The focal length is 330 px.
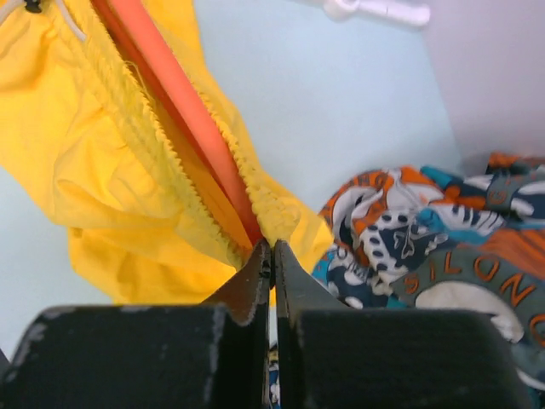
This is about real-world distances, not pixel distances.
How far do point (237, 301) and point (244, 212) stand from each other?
0.070 metres

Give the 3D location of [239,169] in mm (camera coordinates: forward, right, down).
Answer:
(148, -16, -16)

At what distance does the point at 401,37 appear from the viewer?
0.548 meters

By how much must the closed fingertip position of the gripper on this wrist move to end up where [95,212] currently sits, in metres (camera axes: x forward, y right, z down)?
(0.111, -0.141, -0.012)

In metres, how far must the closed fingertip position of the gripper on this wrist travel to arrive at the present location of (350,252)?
0.282

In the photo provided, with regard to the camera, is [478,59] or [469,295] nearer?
[469,295]

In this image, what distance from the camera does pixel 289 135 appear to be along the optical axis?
0.430 metres

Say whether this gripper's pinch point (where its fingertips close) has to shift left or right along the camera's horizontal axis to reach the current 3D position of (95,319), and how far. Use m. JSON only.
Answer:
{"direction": "left", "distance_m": 0.017}

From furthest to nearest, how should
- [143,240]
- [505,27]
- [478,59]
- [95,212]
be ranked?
[478,59]
[505,27]
[143,240]
[95,212]

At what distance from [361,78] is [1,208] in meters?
0.465

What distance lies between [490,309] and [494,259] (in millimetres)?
36

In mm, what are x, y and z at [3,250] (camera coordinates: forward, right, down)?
(282, -234, 37)

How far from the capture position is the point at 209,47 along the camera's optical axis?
38.0cm

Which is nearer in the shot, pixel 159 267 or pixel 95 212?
pixel 95 212

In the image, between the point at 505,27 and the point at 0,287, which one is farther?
the point at 505,27

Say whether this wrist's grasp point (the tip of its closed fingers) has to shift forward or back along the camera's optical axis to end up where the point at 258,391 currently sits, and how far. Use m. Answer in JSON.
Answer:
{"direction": "back", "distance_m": 0.078}

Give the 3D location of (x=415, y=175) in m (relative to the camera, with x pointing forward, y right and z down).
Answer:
(0.497, 0.209, -0.047)

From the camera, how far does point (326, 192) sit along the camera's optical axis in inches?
17.96

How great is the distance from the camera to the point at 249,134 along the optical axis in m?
0.401

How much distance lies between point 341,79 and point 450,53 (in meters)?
0.226

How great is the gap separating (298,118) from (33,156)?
0.294 m

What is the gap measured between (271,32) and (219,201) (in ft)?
1.132

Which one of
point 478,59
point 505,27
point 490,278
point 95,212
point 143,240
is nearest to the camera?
point 490,278

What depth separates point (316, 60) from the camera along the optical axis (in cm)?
45.8

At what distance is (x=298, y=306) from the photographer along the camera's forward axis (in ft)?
0.250

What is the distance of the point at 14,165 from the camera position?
0.277m

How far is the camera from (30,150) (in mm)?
276
